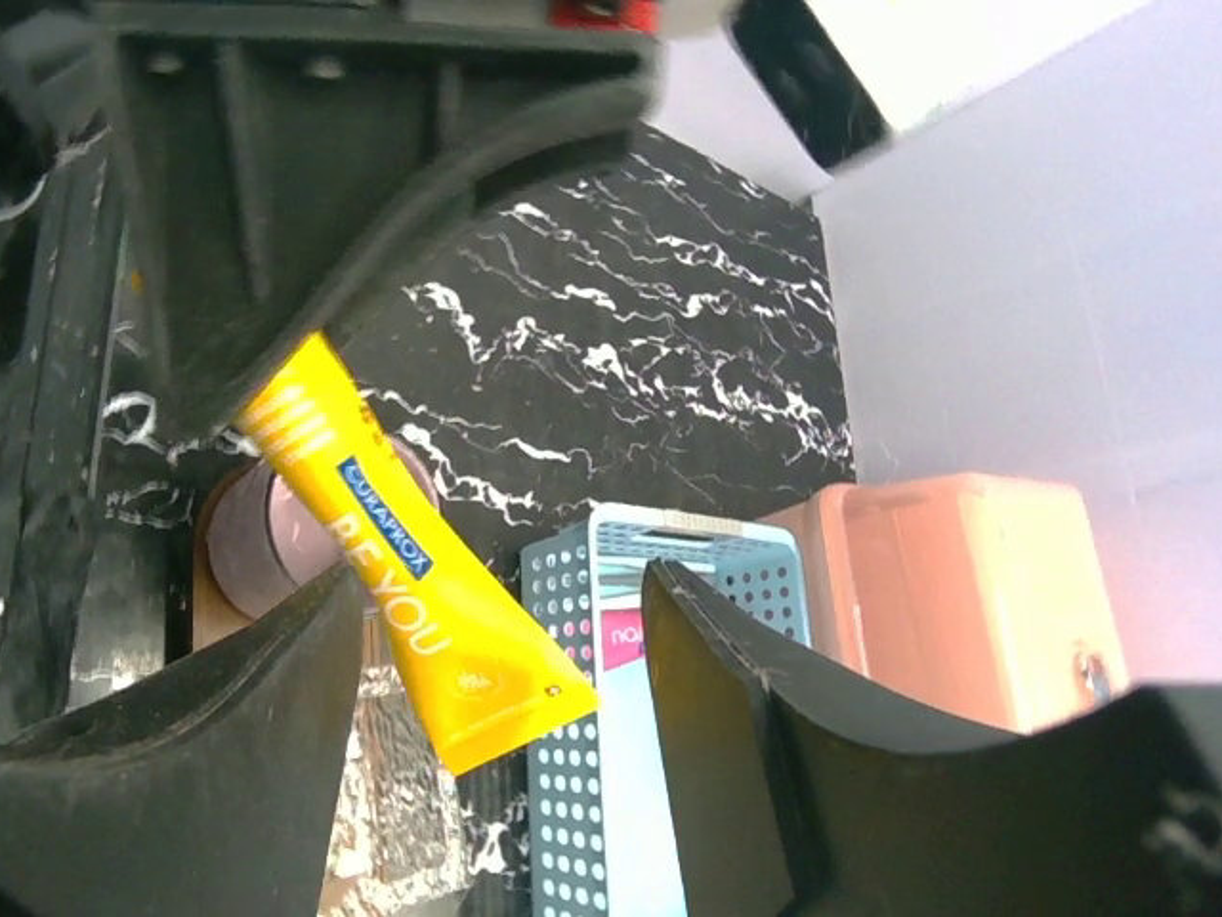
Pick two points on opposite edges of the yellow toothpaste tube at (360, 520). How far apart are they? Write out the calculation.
Actual span: about 10.8 cm
Opposite edges: (261, 391), (530, 741)
Apparent span = sqrt((530 - 261)^2 + (741 - 391)^2) = 441 px
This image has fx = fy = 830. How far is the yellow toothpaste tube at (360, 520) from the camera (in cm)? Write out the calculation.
Depth = focal length * actual span / apparent span = 830 * 10.8 / 441 = 20.3 cm
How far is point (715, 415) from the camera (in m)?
0.729
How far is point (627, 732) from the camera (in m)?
0.577
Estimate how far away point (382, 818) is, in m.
0.460
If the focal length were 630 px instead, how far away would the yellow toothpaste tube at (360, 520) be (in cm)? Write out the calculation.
Depth = focal length * actual span / apparent span = 630 * 10.8 / 441 = 15.4 cm
